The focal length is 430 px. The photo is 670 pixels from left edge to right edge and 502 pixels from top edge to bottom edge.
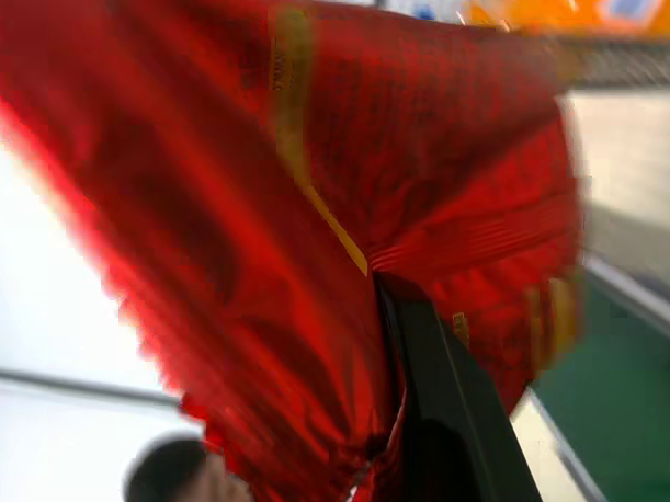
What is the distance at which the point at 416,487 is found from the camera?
2.42 inches

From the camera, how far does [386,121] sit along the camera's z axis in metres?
0.098

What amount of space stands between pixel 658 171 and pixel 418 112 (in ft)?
0.901

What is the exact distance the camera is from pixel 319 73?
0.086 m

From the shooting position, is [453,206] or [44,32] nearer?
[44,32]

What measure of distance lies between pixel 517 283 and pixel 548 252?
0.015m

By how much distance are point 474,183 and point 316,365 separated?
7.0cm

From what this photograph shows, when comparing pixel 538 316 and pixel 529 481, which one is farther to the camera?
pixel 538 316

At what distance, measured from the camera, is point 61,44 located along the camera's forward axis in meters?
0.077

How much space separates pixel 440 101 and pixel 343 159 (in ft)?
0.088

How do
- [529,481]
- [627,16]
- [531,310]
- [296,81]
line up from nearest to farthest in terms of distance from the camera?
[529,481], [296,81], [531,310], [627,16]

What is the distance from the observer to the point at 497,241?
117 mm

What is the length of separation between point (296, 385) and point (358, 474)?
18 millimetres

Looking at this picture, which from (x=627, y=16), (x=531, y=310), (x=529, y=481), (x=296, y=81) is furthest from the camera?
(x=627, y=16)

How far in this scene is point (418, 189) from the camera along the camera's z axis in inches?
4.31

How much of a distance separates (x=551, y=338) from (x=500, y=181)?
46 millimetres

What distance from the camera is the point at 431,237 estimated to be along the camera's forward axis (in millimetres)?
112

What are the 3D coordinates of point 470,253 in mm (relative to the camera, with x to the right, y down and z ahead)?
(36, 1, 114)

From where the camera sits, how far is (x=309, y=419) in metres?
0.069

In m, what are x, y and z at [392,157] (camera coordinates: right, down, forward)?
(0.014, -0.022, 0.104)

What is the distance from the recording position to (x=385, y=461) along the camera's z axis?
6.7cm

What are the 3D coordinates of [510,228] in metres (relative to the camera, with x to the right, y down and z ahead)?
(0.048, -0.006, 0.118)

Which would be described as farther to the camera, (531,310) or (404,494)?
(531,310)
